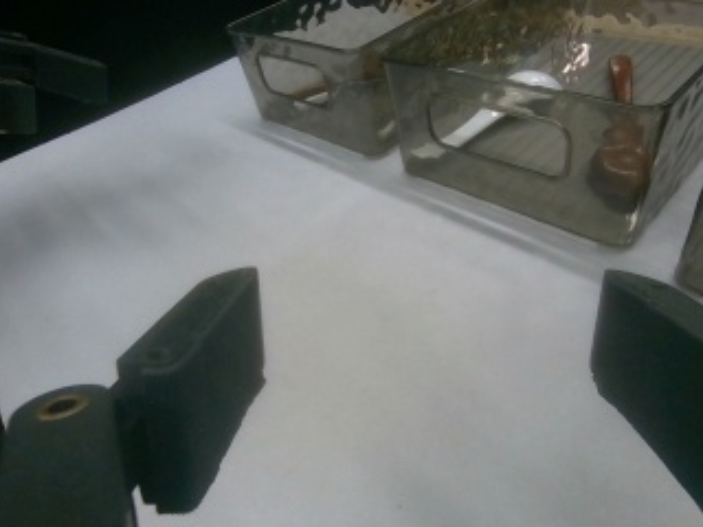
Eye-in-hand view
Q: How far does the camera sit from the spot at x=651, y=424, in centimetres?
A: Around 7.7 cm
Q: Check whether the distance from the camera to the spot at x=277, y=185 is below 10 cm.
A: Nope
Q: Is the gap between the camera and the spot at x=75, y=172 smaller than 100 cm?
A: Yep
